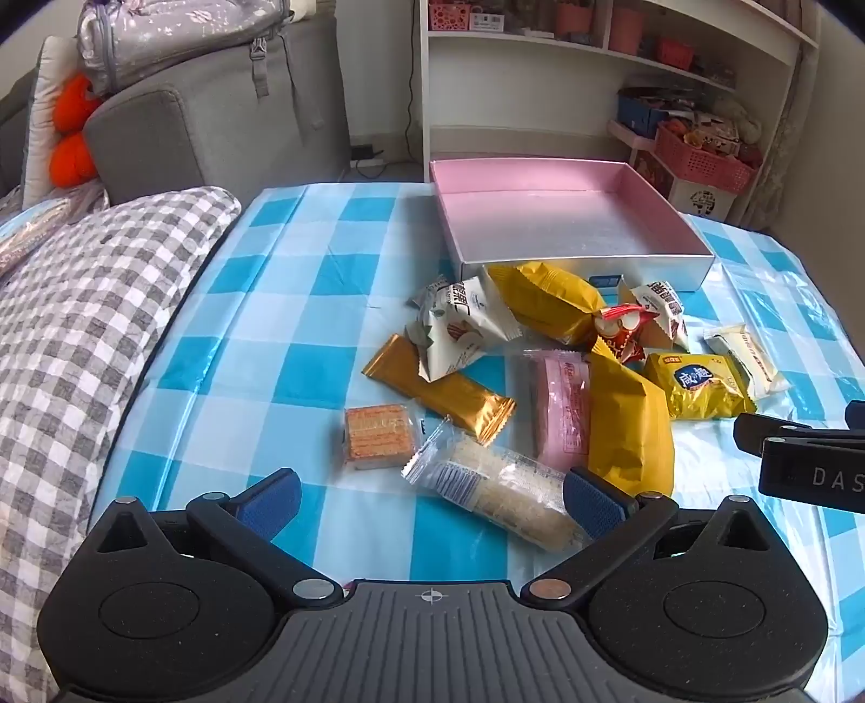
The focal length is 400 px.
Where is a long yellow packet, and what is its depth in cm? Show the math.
Position in the image: (473, 406)
Opposite edges: (378, 351), (503, 425)
Size in pixels = sqrt((503 - 378)^2 + (425 - 351)^2) = 145 px
Real size: about 10.5 cm
Distance from the camera = focal length * real size / size in pixels = 400 * 10.5 / 145 = 29.0 cm
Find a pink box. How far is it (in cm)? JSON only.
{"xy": [590, 218], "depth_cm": 40.6}
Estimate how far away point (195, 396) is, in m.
0.27
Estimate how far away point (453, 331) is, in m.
0.27
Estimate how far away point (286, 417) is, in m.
0.27
